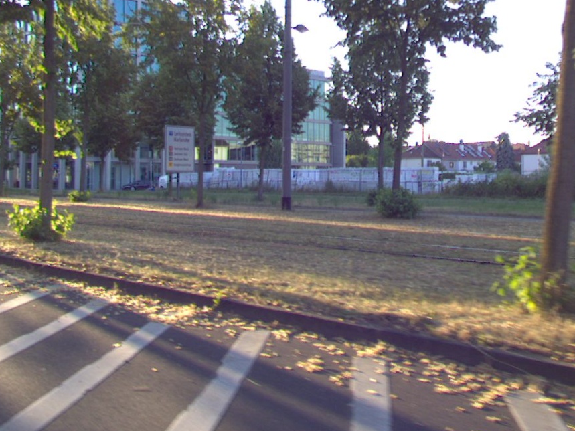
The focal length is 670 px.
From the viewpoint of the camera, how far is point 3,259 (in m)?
10.9

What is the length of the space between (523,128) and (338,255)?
833 inches

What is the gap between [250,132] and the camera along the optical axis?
4379 centimetres

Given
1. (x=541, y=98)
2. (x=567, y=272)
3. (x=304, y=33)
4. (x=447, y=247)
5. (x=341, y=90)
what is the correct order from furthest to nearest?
(x=341, y=90) → (x=541, y=98) → (x=304, y=33) → (x=447, y=247) → (x=567, y=272)

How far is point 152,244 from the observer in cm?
1320

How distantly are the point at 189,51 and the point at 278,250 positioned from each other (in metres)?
15.0

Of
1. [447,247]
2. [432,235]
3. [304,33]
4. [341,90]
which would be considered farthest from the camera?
[341,90]

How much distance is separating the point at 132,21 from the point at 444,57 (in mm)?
12773

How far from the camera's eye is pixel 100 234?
16055mm

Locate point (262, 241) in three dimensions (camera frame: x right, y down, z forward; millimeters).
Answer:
(-472, 510, 13674)

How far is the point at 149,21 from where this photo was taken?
84.8 feet

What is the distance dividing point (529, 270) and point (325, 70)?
27.0 metres

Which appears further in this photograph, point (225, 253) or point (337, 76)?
point (337, 76)

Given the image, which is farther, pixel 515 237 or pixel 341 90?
pixel 341 90

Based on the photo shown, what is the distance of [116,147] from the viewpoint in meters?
55.8

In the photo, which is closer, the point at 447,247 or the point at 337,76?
the point at 447,247

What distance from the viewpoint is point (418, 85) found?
33.8 m

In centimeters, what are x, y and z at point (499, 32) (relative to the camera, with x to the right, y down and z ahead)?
(654, -547, 1983)

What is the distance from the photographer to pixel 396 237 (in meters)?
14.4

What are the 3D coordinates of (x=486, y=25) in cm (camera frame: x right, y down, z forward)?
(616, -572, 1992)

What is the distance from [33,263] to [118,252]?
1.33m

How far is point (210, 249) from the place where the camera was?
493 inches

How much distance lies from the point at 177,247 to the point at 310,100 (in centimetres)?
3217
